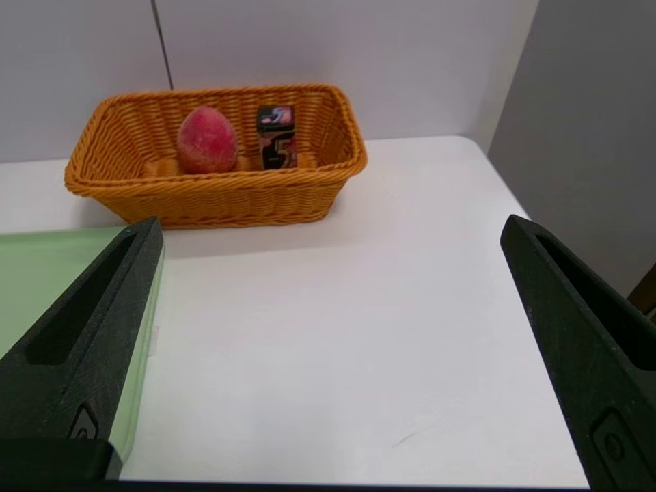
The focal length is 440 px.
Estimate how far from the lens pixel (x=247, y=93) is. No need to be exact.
53 centimeters
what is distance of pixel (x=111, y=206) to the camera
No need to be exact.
42 centimeters
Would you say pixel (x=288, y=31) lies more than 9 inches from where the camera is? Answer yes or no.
Yes
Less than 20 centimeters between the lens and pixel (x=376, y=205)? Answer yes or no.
No
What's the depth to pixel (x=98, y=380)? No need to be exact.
8 centimeters
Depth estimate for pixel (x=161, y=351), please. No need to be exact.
36 centimeters
